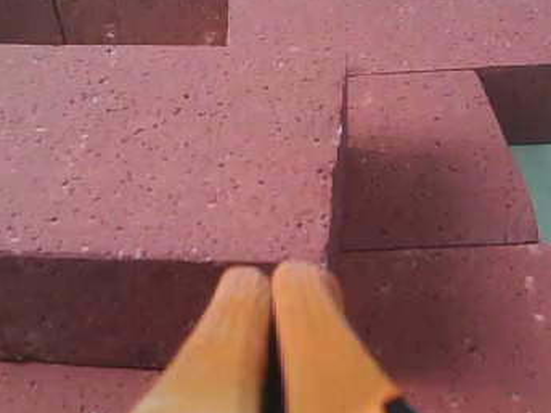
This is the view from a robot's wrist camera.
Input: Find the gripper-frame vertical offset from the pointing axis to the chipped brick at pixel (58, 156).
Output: Down: 3.4 cm
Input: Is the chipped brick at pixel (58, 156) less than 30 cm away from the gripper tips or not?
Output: Yes
